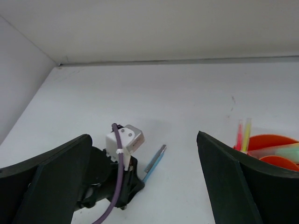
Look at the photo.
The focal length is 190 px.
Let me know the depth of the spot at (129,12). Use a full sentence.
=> From the lens, the spot at (129,12) is about 20.2 in away.
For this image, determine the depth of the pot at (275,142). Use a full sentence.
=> From where the picture was taken, the pot at (275,142) is about 11.8 in away.
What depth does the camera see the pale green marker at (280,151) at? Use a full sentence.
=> The estimated depth of the pale green marker at (280,151) from the camera is 10.7 in.
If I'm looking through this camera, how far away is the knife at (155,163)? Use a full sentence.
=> Along the camera's viewing axis, the knife at (155,163) is 17.6 in out.
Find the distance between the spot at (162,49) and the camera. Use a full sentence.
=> Along the camera's viewing axis, the spot at (162,49) is 23.8 in out.
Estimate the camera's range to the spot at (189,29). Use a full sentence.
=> The estimated depth of the spot at (189,29) from the camera is 19.6 in.
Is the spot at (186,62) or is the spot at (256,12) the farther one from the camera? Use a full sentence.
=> Of the spot at (186,62) and the spot at (256,12), the one farther from the camera is the spot at (186,62).
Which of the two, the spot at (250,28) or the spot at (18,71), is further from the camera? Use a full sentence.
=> Looking at the spot at (250,28) and the spot at (18,71), the one further back is the spot at (18,71).
